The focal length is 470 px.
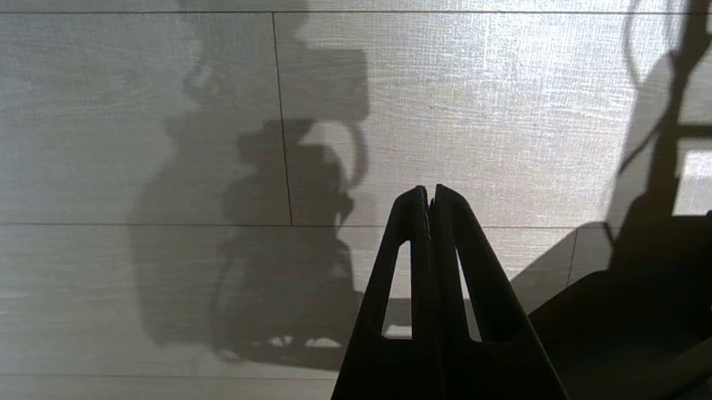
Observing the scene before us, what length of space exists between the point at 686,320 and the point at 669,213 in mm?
113

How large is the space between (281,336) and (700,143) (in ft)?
1.491

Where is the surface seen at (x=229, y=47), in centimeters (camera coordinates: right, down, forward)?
(-10.5, -12.9, 41.0)

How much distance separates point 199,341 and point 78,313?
13.5 centimetres

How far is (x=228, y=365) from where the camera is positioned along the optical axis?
1.780ft

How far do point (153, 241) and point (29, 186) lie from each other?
4.96 inches

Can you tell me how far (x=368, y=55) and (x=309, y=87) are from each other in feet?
0.190

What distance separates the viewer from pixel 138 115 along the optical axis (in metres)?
0.440

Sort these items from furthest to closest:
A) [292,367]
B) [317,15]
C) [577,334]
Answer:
[292,367] > [577,334] > [317,15]

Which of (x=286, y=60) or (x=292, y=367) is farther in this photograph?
(x=292, y=367)

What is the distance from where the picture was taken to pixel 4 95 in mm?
447

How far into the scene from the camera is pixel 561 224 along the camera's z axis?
0.441 meters

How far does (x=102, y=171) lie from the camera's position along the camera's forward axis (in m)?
0.465

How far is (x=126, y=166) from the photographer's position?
1.509ft

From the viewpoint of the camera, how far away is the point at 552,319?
481 millimetres

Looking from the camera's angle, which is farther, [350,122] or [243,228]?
[243,228]

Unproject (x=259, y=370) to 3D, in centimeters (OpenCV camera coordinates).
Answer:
(-11.0, 19.7, 54.1)

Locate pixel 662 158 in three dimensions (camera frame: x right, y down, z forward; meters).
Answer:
(0.280, -0.039, 0.409)

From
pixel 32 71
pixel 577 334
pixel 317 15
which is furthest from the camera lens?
pixel 577 334

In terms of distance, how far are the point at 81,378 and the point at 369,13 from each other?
0.529 m

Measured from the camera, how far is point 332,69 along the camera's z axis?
40.9 centimetres

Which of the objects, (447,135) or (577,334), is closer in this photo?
(447,135)

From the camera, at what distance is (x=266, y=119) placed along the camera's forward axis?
16.92 inches
